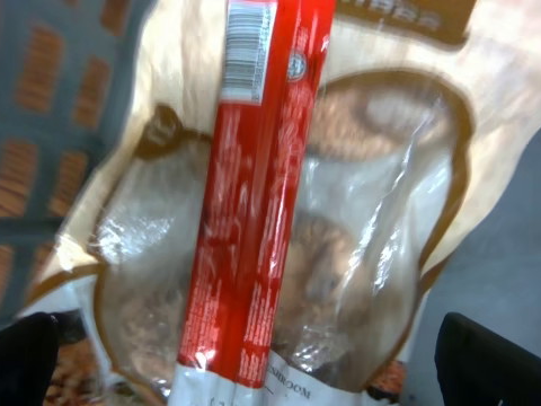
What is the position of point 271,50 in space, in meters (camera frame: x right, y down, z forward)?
(0.000, -0.045, 0.108)

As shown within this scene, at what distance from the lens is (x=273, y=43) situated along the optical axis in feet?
0.353

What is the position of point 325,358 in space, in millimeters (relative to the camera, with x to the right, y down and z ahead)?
(16, 47, 112)

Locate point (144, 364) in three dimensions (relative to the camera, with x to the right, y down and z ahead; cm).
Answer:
(-4.2, 5.4, 11.9)

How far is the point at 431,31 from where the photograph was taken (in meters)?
0.114

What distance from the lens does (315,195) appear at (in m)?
0.115

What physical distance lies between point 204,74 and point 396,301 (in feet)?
0.321

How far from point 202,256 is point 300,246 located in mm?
30

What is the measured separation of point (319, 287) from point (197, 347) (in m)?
0.041

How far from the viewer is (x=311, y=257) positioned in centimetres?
11.4

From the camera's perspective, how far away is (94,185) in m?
0.134

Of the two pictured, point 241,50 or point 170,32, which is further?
point 170,32

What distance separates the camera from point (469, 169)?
4.83 inches

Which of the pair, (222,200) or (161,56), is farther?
(161,56)

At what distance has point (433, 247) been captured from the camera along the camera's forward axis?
12.4cm

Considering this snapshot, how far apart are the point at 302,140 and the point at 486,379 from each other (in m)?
0.072

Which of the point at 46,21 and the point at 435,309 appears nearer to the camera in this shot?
the point at 46,21

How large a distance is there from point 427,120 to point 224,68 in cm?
6.5

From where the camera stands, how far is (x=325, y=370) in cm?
11.1

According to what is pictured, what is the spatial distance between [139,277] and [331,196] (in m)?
0.073

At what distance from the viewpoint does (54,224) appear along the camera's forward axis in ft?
0.428
